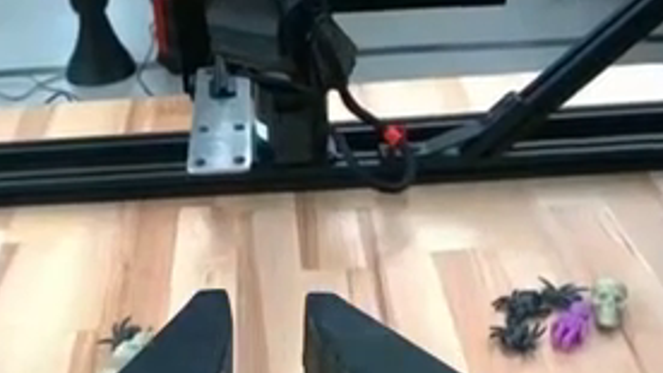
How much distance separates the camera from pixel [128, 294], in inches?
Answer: It's roughly 19.8 inches from the lens.
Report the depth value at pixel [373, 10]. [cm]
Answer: 88.8 centimetres or so.
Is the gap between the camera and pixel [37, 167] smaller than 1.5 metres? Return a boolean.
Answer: True
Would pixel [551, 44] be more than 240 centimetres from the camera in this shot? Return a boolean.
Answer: True
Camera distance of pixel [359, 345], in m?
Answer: Looks like 0.088 metres.
